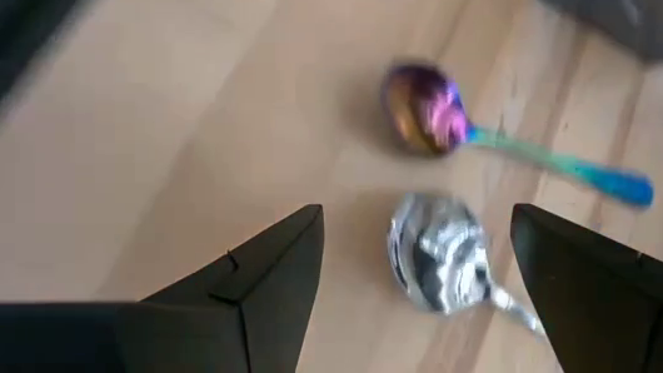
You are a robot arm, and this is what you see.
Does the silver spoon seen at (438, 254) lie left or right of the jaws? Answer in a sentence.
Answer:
With the gripper as reference, the silver spoon seen at (438, 254) sits to the right.
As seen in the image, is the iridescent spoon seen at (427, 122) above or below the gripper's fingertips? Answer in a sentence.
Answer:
The iridescent spoon seen at (427, 122) appears above the gripper's fingertips in the image.
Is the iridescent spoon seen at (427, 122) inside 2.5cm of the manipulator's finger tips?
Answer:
nope
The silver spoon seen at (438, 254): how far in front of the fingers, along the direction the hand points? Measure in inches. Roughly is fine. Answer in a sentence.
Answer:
For the fingertips to be even with the silver spoon seen at (438, 254), the arm must advance 1in.
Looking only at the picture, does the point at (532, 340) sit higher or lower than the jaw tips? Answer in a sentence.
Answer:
In the picture, the point at (532, 340) appears lower than the jaw tips.
